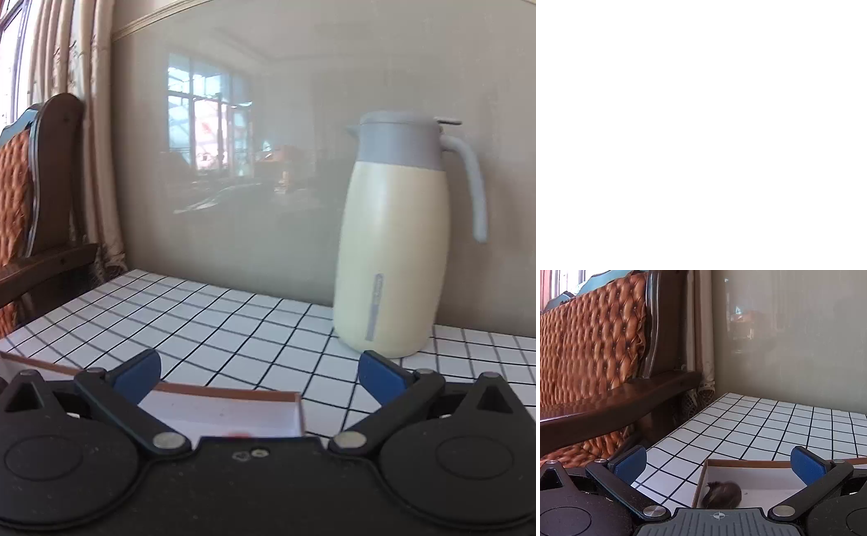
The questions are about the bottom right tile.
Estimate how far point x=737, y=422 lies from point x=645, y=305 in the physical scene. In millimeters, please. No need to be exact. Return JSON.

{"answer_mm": 361}

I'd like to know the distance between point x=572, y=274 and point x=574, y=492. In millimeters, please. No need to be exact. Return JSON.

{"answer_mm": 1877}

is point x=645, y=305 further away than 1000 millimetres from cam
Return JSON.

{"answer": false}

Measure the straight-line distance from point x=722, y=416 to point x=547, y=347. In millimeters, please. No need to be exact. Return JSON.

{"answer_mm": 892}

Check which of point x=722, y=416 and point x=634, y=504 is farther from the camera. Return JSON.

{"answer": "point x=722, y=416"}

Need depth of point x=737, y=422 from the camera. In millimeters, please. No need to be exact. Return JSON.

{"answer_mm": 454}

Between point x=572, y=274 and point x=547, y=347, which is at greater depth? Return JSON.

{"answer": "point x=572, y=274"}

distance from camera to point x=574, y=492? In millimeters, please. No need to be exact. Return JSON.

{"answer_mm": 65}

